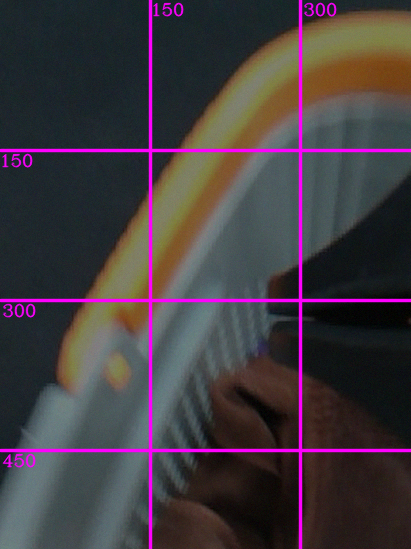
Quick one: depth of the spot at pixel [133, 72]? 484 millimeters
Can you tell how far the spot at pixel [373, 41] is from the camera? 224 millimeters
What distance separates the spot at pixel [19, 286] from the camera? 400 millimeters
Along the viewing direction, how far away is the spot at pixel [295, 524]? 263 millimeters
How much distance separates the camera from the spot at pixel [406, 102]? 236 millimeters
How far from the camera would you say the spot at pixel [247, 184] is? 227 millimeters
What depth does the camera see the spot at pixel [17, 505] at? 155 millimeters
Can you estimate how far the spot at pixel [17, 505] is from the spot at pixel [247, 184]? 122 millimeters
